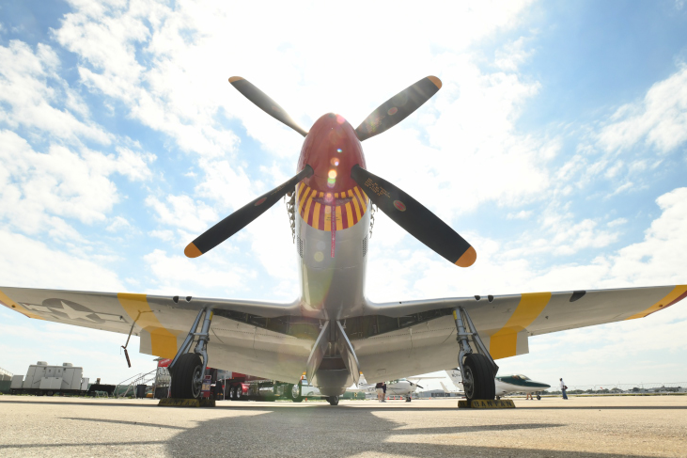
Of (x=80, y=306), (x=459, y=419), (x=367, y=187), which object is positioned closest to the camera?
(x=459, y=419)

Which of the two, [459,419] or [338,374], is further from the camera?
[338,374]

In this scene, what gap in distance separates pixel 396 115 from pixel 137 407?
26.4ft

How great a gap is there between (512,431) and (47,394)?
116ft

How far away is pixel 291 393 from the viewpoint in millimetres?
29395

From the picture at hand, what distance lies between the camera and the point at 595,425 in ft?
14.1

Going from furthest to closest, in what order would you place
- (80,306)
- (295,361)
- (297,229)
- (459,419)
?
(295,361)
(80,306)
(297,229)
(459,419)

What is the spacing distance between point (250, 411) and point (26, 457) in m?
6.83

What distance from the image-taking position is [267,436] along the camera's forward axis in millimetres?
3145

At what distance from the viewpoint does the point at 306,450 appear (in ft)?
8.04

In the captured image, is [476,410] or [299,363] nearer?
[476,410]

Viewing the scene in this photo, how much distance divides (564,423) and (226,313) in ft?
23.9

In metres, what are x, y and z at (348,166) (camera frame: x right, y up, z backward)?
(0.07, 1.09, -6.49)

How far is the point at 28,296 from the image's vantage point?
8.65m

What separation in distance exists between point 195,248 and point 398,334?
6.29 metres

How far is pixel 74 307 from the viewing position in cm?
925

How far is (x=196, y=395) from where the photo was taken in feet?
21.2

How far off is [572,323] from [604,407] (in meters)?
2.22

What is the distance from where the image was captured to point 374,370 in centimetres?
1192

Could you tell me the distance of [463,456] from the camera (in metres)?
2.24

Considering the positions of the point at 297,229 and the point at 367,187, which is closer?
the point at 367,187

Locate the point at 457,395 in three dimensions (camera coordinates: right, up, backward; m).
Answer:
(23.97, -35.18, -79.00)

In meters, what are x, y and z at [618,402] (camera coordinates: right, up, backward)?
(11.52, -7.28, -15.86)
